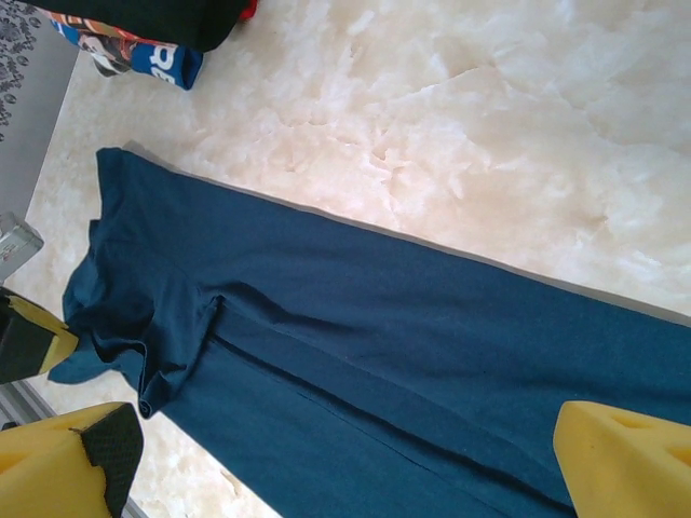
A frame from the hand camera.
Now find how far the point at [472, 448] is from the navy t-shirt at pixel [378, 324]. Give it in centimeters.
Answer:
The distance of the navy t-shirt at pixel [378, 324] from the point at [472, 448] is about 9.7cm.
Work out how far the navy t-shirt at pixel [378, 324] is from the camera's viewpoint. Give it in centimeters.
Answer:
The navy t-shirt at pixel [378, 324] lies at roughly 29.7cm from the camera.
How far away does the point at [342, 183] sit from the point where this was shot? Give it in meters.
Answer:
The camera sees the point at [342, 183] at a depth of 0.337m.
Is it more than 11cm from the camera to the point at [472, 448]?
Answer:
yes
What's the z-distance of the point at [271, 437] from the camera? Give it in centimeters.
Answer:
Measured from the camera, the point at [271, 437] is 32.8cm away.
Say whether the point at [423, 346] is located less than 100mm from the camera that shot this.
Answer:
no
